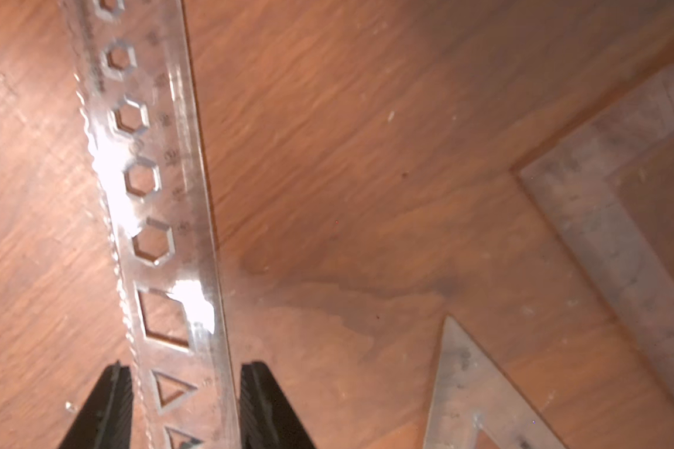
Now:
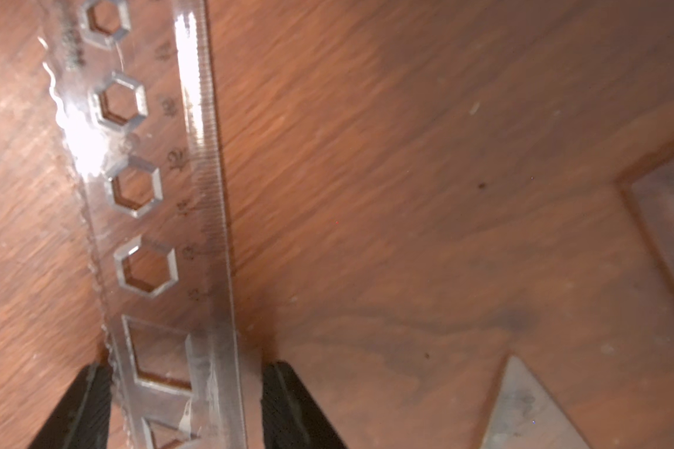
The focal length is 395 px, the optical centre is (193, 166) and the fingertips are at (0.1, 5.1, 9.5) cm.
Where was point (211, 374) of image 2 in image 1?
[203, 334]
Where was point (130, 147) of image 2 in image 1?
[137, 149]
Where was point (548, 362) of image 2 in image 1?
[479, 322]
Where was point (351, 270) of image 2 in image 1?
[309, 244]
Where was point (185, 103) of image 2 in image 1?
[176, 116]
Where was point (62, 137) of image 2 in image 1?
[88, 143]
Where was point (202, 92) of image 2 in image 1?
[188, 108]
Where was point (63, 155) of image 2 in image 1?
[89, 157]
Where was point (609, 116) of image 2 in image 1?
[495, 119]
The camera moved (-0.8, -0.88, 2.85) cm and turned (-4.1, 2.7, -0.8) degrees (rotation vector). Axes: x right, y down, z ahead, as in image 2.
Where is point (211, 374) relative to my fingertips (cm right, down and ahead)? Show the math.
Match in image 1: (203, 334)
Lens distortion: small
Corrected for the turn = (203, 334) rotated by (4.1, -2.7, 0.8) degrees = (182, 302)
Shift in y = 302 - 374 = -72 px
Pixels from centre = 302 - 166 = 136 px
Depth = (focal length × move down - pixels from centre × move ahead) / shift = (395 × (-0.88) - 136 × 2.85) / (-72) = (-347.6 - 387.6) / (-72) = -735.2 / (-72) = 10.2 cm
Right of the camera ≈ 0.5 cm
Down from the camera ≈ 5.0 cm
From the fingertips = (right, down, depth) - fingertips = (0.5, 5.0, 10.2) - (0.1, 5.1, 9.5) = (0.4, -0.1, 0.7) cm
Between the fingers? maybe
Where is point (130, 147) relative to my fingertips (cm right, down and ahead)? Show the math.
Match in image 1: (137, 149)
Lens distortion: small
Corrected for the turn = (137, 149) rotated by (4.1, -2.7, 0.8) degrees = (118, 119)
Shift in y = 119 - 147 = -28 px
Pixels from centre = 119 - 166 = -47 px
Depth = (focal length × move down - pixels from centre × move ahead) / shift = (395 × (-0.88) - (-47) × 2.85) / (-28) = (-347.6 - (-133.95)) / (-28) = -213.65 / (-28) = 7.6 cm
Right of the camera = (x - centre x) × depth / focal length = (130 - 193) × 7.6 / 395 = -1.2 cm
Down from the camera = (y - centre y) × depth / focal length = (147 - 166) × 7.6 / 395 = -0.4 cm
From the fingertips = (right, down, depth) - fingertips = (-1.2, -0.4, 7.6) - (0.1, 5.1, 9.5) = (-1.3, -5.5, -1.9) cm
Between the fingers? no
